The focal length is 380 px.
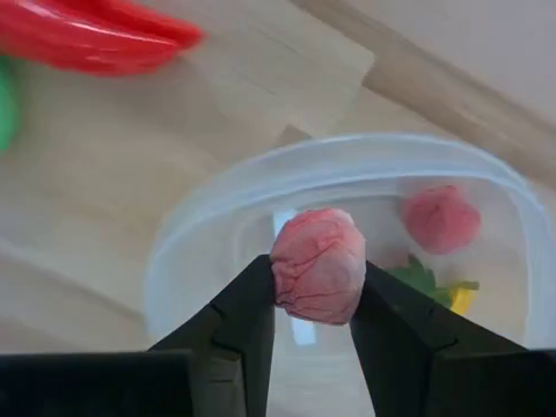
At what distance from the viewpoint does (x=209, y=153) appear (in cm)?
17.8

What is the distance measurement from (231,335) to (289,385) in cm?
19.0

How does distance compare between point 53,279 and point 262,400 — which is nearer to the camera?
point 262,400

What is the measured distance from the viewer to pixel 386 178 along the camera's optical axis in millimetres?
180

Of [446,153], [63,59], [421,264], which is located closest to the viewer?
[63,59]

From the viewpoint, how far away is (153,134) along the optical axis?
0.175 metres

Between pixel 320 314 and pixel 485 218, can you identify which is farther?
pixel 485 218

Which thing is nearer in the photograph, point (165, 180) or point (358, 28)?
point (358, 28)

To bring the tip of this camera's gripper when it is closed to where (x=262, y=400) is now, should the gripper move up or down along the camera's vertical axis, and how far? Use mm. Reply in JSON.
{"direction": "down", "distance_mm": 21}

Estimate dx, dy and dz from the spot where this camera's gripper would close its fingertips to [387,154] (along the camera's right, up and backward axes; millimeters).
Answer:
(40, 44, -67)

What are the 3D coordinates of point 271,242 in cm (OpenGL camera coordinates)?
(-0.3, -1.7, -19.3)

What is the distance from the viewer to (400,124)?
0.559ft

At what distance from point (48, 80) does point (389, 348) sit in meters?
0.176

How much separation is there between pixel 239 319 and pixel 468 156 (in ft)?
0.497

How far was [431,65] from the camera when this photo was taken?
0.526ft

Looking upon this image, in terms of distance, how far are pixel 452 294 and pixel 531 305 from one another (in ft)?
0.162

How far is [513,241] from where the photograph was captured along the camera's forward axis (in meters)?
0.192

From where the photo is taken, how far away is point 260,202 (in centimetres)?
18.6

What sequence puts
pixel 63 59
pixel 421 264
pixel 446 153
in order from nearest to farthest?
pixel 63 59 → pixel 446 153 → pixel 421 264

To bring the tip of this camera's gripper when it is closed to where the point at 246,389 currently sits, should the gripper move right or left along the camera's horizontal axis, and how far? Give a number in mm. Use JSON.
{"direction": "left", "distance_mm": 17}

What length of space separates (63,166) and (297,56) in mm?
123

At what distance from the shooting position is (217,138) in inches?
6.90

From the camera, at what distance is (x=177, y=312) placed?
0.214 m

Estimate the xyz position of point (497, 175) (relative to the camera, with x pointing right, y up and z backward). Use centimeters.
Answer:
(10.6, 1.6, -17.9)

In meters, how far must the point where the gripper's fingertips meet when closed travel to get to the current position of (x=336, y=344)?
0.124

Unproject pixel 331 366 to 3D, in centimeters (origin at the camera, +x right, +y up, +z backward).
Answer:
(3.2, -9.4, -22.2)

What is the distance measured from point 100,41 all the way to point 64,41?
0.013 m
